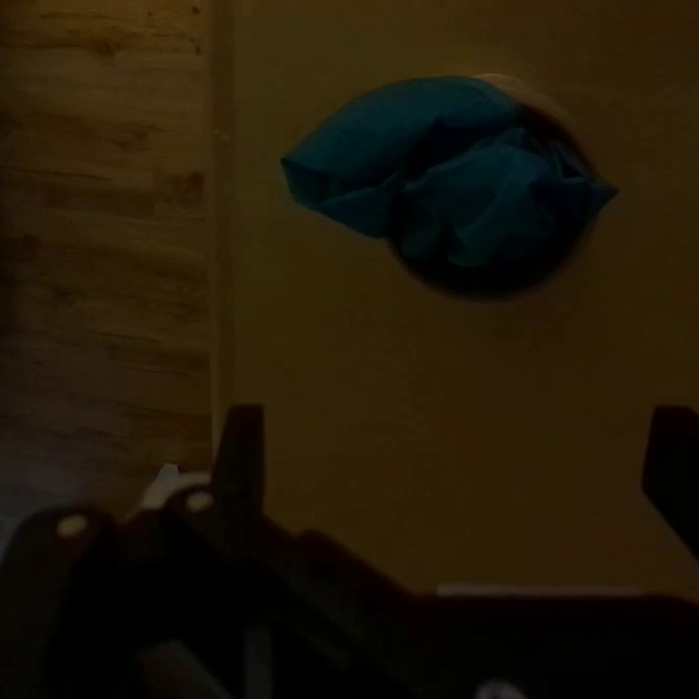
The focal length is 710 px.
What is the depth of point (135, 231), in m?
1.404
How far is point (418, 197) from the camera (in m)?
0.331
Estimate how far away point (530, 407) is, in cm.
55.0
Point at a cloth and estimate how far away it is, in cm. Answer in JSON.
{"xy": [460, 175], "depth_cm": 31.1}
